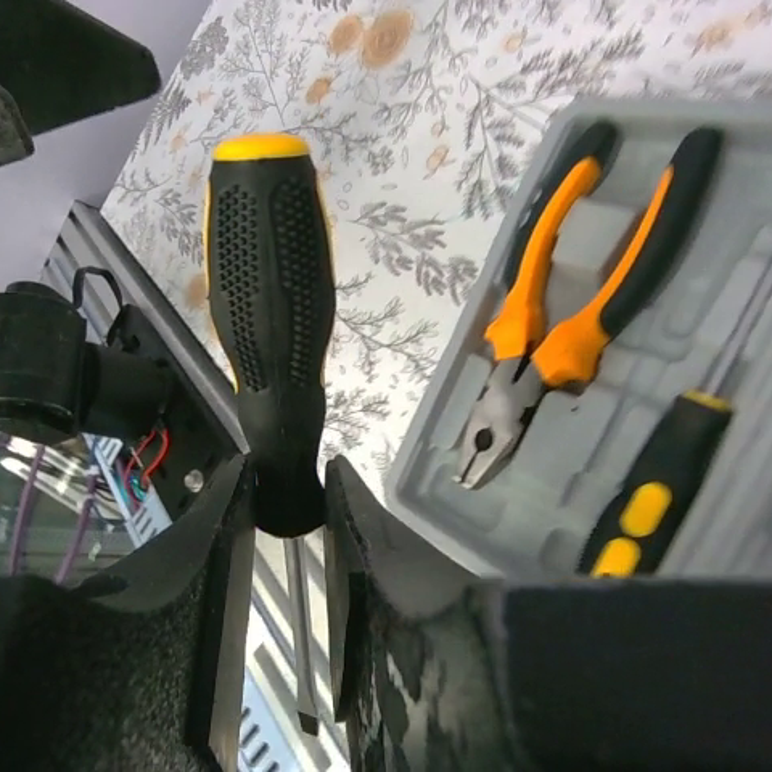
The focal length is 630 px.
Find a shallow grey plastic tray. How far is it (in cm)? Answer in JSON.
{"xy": [521, 526], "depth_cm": 26.0}
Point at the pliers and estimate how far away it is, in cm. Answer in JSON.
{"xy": [536, 362], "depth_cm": 25.5}
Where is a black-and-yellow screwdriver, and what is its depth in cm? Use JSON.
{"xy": [636, 529], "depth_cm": 21.3}
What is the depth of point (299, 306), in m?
0.116
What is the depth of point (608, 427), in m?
0.238
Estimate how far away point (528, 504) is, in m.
0.258
